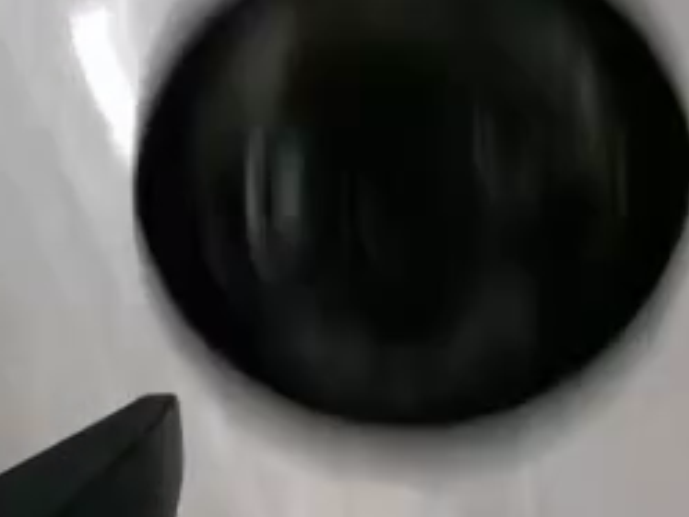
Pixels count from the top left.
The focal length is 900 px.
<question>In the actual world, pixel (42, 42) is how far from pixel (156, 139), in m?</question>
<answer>0.033 metres</answer>
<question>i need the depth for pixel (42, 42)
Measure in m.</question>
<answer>0.205 metres</answer>
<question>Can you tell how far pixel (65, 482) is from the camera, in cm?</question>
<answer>8.0 centimetres</answer>
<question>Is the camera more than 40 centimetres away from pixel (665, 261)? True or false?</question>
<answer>false</answer>
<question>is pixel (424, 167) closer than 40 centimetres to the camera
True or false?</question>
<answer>true</answer>
